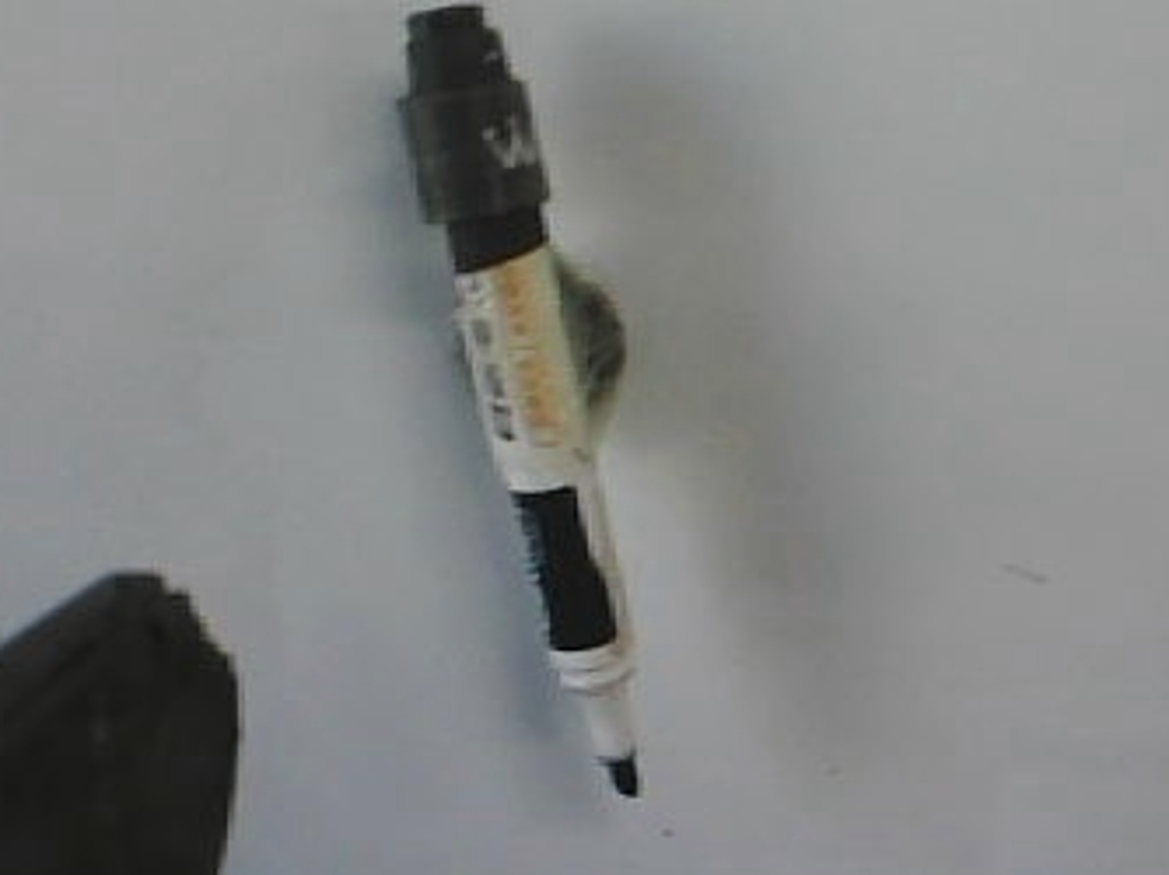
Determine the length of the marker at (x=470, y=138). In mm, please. 137 mm
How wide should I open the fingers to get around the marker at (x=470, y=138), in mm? 17 mm
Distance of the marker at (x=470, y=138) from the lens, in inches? 10.7 in
